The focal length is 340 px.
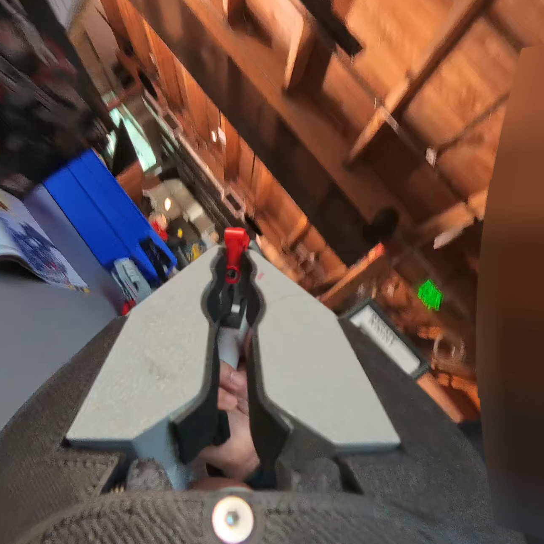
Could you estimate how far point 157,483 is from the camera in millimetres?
54

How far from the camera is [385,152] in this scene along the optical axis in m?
4.074

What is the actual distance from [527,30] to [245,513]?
324.7 cm

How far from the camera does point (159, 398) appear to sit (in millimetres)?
69

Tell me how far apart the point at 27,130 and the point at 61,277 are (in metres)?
0.139

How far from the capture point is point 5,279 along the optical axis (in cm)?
21.2

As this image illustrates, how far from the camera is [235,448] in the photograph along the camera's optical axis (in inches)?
10.64

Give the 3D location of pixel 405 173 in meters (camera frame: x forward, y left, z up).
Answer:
(4.057, -1.465, 1.095)

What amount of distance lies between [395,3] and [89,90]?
11.392 ft

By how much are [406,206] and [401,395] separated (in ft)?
15.356

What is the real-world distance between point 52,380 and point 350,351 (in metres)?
0.070

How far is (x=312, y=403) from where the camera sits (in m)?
0.072

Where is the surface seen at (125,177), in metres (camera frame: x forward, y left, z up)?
(1.085, 0.492, 0.310)

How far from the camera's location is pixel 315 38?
12.370 feet

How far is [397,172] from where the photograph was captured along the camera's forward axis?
4.125m

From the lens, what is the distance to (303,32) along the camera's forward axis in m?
3.580

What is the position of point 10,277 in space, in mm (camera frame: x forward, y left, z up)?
(219, 185, -4)
